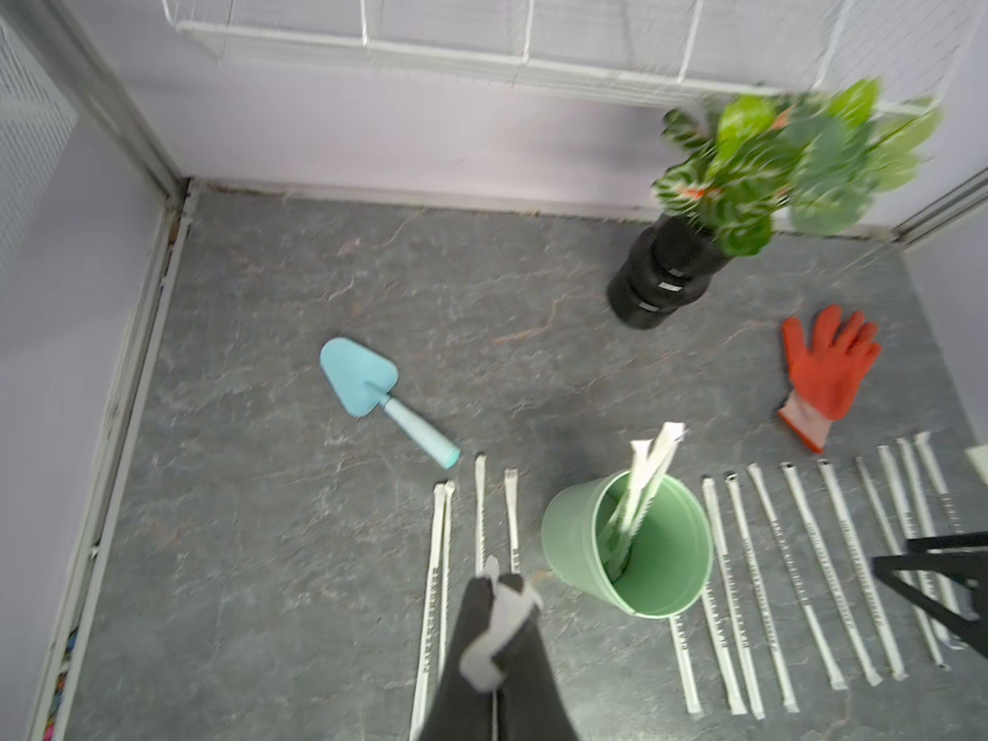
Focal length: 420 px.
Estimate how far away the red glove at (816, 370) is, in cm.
55.5
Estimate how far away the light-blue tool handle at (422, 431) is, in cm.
48.6
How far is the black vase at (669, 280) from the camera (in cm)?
49.2
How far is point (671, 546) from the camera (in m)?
0.401
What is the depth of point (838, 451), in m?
0.561
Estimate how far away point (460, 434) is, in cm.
50.5
